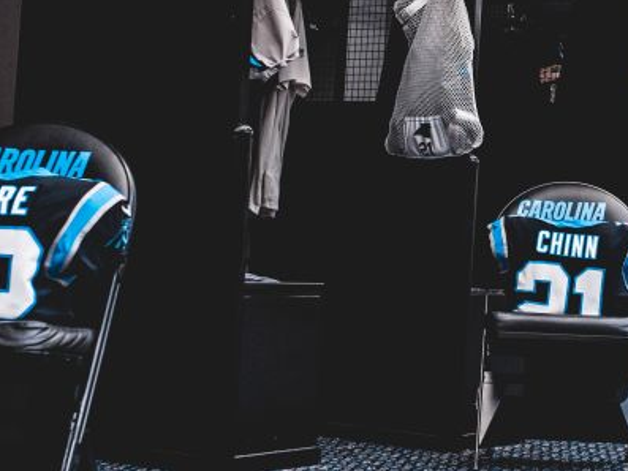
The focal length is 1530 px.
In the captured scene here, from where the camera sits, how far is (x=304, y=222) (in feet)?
15.9

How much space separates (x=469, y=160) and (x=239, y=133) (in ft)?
3.01

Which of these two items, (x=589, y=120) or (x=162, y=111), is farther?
(x=589, y=120)

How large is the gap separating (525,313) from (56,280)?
158 cm

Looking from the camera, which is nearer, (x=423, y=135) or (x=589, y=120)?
(x=423, y=135)

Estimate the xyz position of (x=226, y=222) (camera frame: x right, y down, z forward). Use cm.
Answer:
(-21, -4, 384)

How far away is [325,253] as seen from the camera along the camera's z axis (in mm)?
4800

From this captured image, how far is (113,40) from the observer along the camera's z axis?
13.4 ft

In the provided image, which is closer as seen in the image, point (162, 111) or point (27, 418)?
point (27, 418)

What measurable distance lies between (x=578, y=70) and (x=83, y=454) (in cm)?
281

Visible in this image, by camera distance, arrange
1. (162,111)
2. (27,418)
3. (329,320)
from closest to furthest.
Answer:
1. (27,418)
2. (162,111)
3. (329,320)

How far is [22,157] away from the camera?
9.79 ft

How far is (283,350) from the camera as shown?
3.97 meters

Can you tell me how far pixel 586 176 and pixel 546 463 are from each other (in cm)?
127

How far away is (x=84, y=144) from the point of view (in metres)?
2.99

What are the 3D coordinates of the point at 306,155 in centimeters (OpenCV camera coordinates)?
(-2, -25, 486)

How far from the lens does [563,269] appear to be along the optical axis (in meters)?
4.21

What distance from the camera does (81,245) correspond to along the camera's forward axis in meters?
2.85

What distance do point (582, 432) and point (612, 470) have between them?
0.42ft

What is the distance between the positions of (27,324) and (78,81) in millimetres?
1555

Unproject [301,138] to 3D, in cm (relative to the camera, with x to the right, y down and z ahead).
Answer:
(-4, -31, 490)

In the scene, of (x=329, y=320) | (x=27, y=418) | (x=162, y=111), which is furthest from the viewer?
(x=329, y=320)

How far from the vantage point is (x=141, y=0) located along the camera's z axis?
13.3 feet
